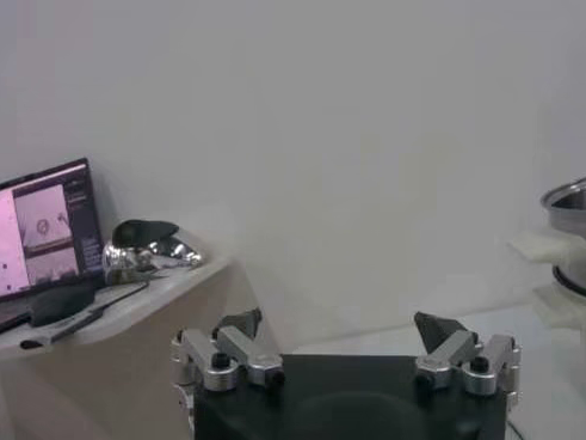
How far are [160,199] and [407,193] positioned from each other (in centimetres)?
48.4

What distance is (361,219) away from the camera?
2.317 ft

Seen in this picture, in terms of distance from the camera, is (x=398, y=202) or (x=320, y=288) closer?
(x=398, y=202)

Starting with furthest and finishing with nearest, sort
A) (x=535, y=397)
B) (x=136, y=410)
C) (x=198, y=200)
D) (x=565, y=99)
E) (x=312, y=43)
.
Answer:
1. (x=136, y=410)
2. (x=198, y=200)
3. (x=312, y=43)
4. (x=565, y=99)
5. (x=535, y=397)

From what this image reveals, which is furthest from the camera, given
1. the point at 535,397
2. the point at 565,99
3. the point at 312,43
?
the point at 312,43

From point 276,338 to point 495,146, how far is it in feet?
1.761

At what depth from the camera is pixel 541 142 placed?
0.608 metres

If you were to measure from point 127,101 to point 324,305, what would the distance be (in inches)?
22.00

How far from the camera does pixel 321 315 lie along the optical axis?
74.9 centimetres

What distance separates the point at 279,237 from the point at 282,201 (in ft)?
0.224

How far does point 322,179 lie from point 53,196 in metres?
0.559

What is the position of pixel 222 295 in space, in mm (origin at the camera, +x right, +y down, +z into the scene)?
(-139, 151, 798)

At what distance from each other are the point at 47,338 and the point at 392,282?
1.702ft

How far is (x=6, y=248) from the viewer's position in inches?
34.58

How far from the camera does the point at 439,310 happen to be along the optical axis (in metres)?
0.689

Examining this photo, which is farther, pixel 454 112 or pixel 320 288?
pixel 320 288

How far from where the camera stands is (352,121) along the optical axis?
689 millimetres

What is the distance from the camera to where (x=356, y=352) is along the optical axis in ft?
2.175

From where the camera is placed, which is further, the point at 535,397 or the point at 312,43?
the point at 312,43

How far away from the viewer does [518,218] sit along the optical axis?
0.633 metres

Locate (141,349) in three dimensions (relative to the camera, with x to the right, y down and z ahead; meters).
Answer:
(-0.321, 0.276, 0.859)

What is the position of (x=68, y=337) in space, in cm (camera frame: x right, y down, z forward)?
(-24.8, 13.0, 45.3)

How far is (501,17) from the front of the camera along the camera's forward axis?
1.975ft
